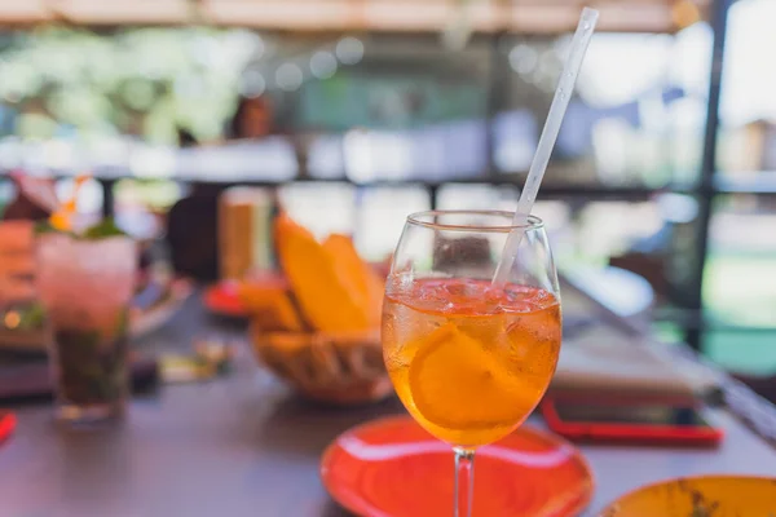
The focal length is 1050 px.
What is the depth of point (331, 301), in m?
0.72
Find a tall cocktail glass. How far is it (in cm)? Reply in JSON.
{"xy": [87, 321], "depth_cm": 68.9}
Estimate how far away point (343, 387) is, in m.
0.69
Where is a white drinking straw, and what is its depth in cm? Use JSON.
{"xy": [547, 142], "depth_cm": 53.2}
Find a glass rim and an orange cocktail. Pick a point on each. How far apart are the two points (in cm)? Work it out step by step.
Glass rim: at (475, 226), depth ≈ 51.9 cm
Orange cocktail: at (470, 354), depth ≈ 50.9 cm
Gap in the image plane ≈ 6.2 cm
Depth gap = 51.9 − 50.9 = 1.0 cm
Straight-line distance = √(gap in the image plane² + depth gap²) = √(6.2² + 1.0²) = 6.3 cm
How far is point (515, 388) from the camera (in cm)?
51.7
